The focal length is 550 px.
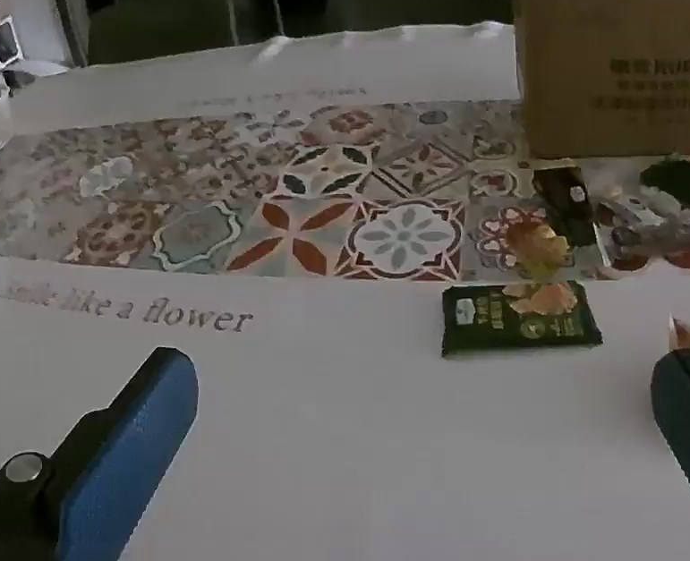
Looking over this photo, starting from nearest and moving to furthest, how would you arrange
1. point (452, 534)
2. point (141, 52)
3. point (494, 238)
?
point (452, 534)
point (494, 238)
point (141, 52)

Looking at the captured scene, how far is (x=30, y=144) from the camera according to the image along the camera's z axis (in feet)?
2.432

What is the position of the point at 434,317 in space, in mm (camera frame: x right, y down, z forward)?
(55, 23, 342)

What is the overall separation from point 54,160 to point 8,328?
0.342 m

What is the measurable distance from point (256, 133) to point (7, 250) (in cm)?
31.0

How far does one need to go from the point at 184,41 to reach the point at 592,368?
0.936 metres

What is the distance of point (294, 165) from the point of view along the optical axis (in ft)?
1.713

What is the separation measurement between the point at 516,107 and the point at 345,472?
0.422m

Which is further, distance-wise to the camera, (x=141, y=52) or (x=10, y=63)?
(x=10, y=63)

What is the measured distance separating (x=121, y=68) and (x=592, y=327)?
38.38 inches

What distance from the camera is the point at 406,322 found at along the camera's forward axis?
344mm

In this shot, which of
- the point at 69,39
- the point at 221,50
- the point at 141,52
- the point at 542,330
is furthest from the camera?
the point at 69,39

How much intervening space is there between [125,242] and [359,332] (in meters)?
0.253

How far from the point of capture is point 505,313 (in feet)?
1.038

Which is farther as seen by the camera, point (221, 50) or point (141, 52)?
point (141, 52)

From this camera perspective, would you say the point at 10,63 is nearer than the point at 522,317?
No

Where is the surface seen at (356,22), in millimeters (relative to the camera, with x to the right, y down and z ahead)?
(11, -422, 837)

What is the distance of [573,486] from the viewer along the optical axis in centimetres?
23.8

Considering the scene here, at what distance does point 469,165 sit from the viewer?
1.530ft

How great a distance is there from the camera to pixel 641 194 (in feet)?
1.237

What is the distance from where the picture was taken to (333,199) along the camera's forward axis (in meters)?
0.463

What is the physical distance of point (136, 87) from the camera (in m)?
0.833

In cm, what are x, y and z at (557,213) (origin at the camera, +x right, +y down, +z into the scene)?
(15.3, -4.6, 37.5)
